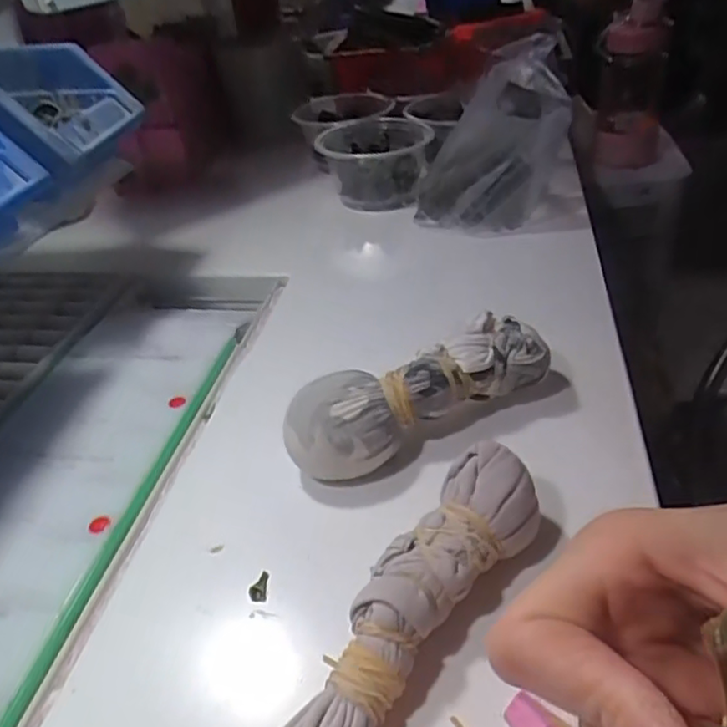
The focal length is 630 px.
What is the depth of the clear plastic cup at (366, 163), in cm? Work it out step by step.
Edge pixels: (314, 139), (433, 139)
Physical size: about 12.0 cm
Size in the image = 433 - 314 = 119 px
Distance = focal length * physical size / size in the image = 630 * 12.0 / 119 = 63.5 cm
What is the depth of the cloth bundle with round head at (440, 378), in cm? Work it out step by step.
Edge pixels: (287, 453), (534, 329)
Physical size: about 15.5 cm
Size in the image = sqrt((534 - 287)^2 + (453 - 329)^2) = 276 px
Distance = focal length * physical size / size in the image = 630 * 15.5 / 276 = 35.4 cm
